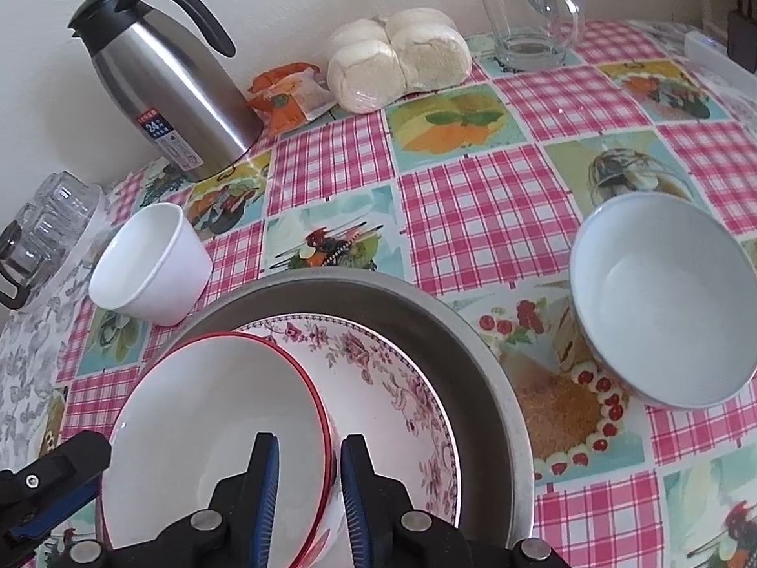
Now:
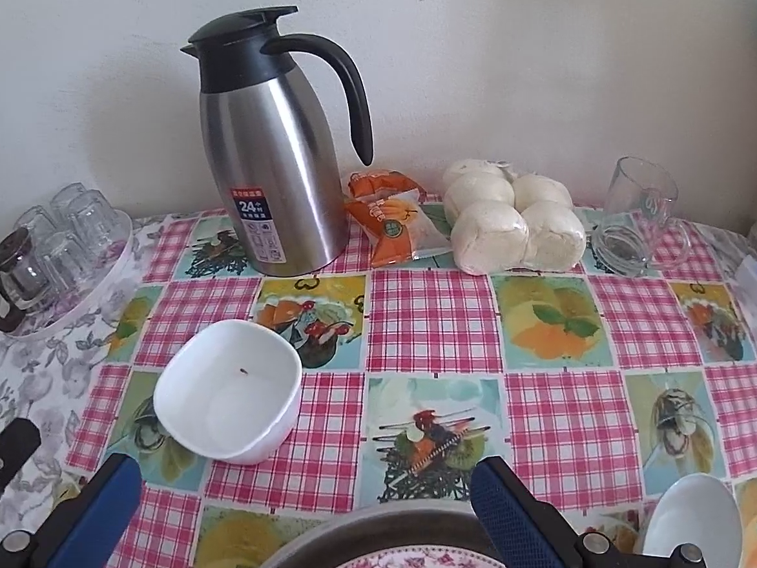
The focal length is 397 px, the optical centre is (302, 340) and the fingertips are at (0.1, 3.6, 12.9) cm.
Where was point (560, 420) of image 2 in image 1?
[464, 199]
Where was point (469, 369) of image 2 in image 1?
[360, 184]
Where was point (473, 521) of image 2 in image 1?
[316, 285]
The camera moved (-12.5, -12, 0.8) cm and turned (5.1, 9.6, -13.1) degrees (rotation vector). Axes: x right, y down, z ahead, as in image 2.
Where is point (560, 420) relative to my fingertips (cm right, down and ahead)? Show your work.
Match in image 1: (464, 199)
Lens distortion: too large to triangulate
Depth ≈ 27.4 cm
Right of the camera ≈ 21.4 cm
Down from the camera ≈ 6.6 cm
Offset = (right, down, depth) - fingertips = (21.4, 6.6, 27.4) - (0.1, 3.6, 12.9) = (21.3, 3.0, 14.5) cm
Between the fingers? no
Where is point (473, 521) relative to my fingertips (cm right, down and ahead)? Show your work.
Match in image 1: (316, 285)
Lens distortion: too large to triangulate
Depth ≈ 20.3 cm
Right of the camera ≈ 10.1 cm
Down from the camera ≈ 10.8 cm
Offset = (right, down, depth) - fingertips = (10.1, 10.8, 20.3) - (0.1, 3.6, 12.9) = (10.0, 7.2, 7.4) cm
Between the fingers? no
